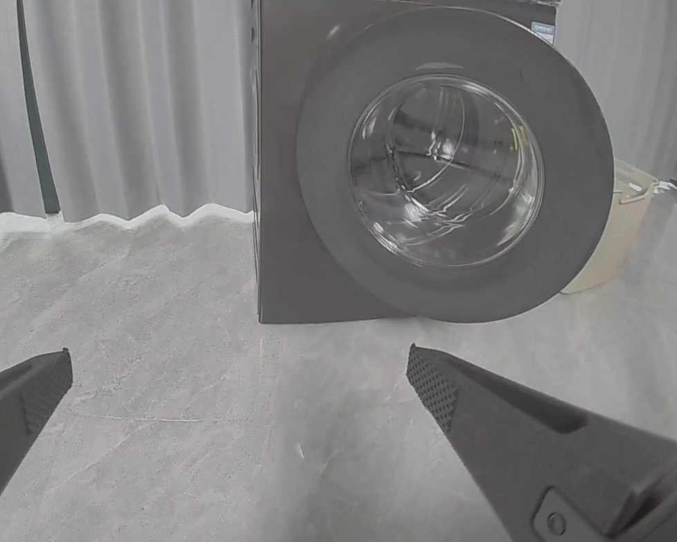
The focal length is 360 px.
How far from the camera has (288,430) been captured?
0.685m

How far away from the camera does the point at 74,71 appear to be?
0.774m

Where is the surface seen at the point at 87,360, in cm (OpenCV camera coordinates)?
(-53.9, 23.6, 68.5)

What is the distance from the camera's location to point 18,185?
0.888 meters

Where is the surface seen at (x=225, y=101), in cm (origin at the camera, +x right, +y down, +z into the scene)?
(-33.7, -52.1, 97.8)

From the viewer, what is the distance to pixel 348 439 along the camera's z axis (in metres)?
0.691

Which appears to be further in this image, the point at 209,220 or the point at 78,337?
the point at 209,220

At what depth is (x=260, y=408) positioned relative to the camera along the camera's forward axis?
2.327ft

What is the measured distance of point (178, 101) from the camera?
3.074 feet

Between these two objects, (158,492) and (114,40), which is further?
(114,40)

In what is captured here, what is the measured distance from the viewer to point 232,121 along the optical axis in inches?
40.22

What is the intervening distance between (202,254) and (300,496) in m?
0.736

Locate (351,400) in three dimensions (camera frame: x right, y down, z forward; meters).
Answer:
(0.034, 0.268, 0.759)

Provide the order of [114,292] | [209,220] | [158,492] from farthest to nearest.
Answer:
[209,220], [114,292], [158,492]

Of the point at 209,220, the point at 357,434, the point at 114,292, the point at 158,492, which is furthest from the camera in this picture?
the point at 209,220

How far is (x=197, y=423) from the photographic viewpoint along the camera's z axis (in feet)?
2.142

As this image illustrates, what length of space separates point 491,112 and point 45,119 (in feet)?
4.069

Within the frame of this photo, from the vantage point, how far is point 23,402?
6.6 cm

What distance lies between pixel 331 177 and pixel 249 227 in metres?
0.682

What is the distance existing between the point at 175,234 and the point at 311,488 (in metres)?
0.883

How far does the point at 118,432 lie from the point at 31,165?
0.934 m

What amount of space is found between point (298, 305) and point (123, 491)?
1.708 ft

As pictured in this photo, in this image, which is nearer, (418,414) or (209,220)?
(418,414)
